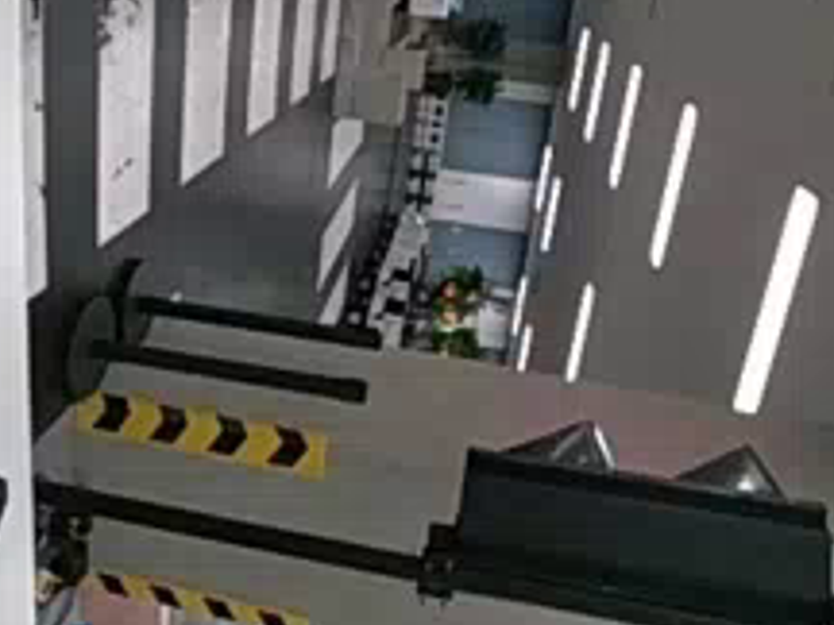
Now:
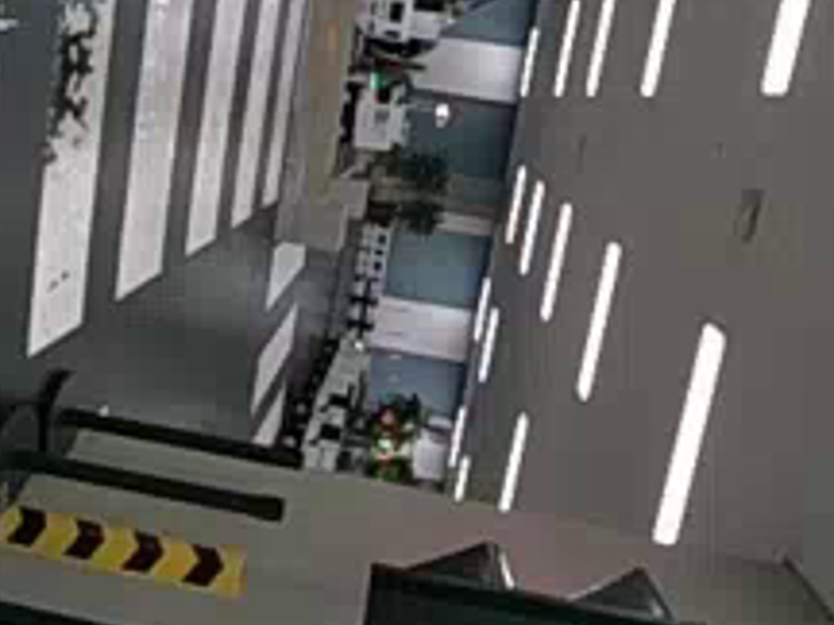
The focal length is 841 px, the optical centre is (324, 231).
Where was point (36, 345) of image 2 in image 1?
[106, 234]
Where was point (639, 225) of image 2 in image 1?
[719, 84]
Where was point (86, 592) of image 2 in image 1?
[174, 476]
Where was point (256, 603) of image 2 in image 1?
[342, 483]
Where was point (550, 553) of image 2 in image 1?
[637, 428]
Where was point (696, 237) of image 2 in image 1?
[787, 94]
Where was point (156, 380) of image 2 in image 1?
[225, 264]
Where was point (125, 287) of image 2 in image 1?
[189, 171]
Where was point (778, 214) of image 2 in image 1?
out of view
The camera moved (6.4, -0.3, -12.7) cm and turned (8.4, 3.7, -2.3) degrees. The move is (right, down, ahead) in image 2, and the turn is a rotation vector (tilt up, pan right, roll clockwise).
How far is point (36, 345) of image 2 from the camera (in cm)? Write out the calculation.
In image 1: (106, 234)
Lens distortion: small
With the camera's turn undone = (106, 234) rotated by (-8.4, -3.7, 2.3) degrees = (42, 349)
Disparity in x = 42 - 36 = 6 px, too small to triangulate
Depth ≈ 271.4 cm
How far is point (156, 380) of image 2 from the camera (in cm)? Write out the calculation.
In image 1: (225, 264)
Lens distortion: small
With the camera's turn undone = (225, 264) rotated by (-8.4, -3.7, 2.3) degrees = (163, 385)
Disparity in x = 163 - 156 = 7 px, too small to triangulate
Depth ≈ 416.5 cm
